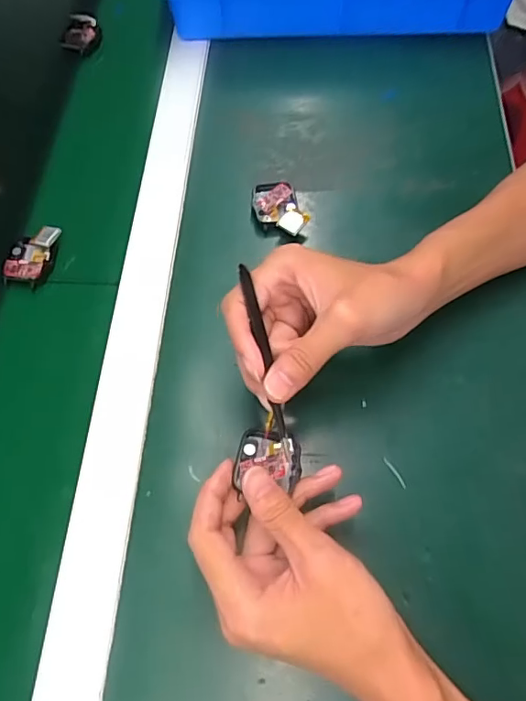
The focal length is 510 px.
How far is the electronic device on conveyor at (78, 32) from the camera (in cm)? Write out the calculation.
Edge pixels: (81, 12), (81, 56)
Actual size across the view ≈ 4.7 cm
Size in pixels = 56 - 12 = 44 px
Depth = focal length · actual size / size in pixels = 510 · 4.7 / 44 = 54.5 cm
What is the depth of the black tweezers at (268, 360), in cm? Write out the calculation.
Edge pixels: (242, 264), (285, 436)
Actual size across the view ≈ 10.6 cm
Size in pixels = √((285 - 242)² + (436 - 264)²) = 177 px
Depth = focal length · actual size / size in pixels = 510 · 10.6 / 177 = 30.5 cm
